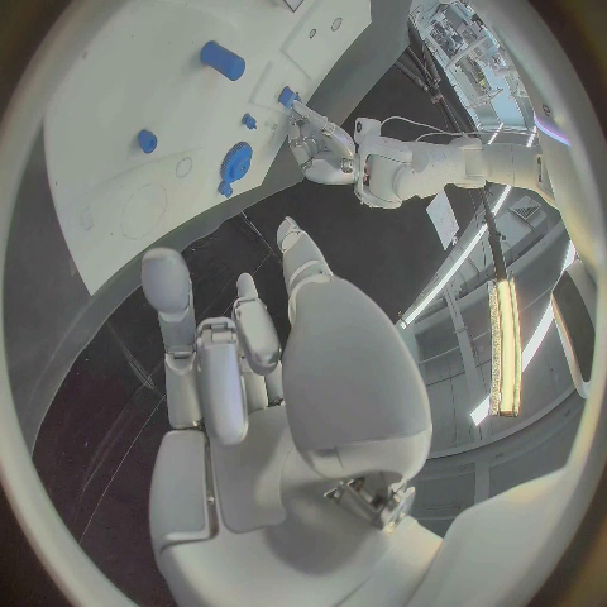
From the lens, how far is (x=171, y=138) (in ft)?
0.363

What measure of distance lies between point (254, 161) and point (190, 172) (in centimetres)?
15.9

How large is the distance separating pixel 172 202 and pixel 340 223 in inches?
33.34

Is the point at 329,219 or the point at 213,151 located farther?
the point at 329,219

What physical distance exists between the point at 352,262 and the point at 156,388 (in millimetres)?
1102

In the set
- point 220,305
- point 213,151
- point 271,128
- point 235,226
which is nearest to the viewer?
point 213,151

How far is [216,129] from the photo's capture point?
0.505ft

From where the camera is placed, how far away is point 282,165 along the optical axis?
0.423m

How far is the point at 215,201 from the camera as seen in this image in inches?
10.74

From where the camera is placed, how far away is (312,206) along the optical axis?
0.860 m

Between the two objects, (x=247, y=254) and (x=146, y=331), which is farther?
(x=247, y=254)

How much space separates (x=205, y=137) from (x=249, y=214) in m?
0.851

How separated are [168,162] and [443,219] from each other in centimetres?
137.5

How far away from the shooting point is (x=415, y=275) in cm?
96.2

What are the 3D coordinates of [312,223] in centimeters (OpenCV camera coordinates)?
(8.6, -34.7, 88.9)

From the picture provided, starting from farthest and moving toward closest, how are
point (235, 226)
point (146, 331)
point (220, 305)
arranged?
1. point (235, 226)
2. point (220, 305)
3. point (146, 331)

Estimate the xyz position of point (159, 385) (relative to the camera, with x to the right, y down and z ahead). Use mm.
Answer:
(-575, 276, 548)

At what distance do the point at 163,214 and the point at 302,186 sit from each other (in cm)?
79.9

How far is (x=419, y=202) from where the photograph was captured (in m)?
0.825

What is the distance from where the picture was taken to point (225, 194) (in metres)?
0.255

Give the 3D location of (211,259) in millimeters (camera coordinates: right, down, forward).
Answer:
(-449, -182, 825)

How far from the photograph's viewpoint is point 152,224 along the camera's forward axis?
0.537 feet
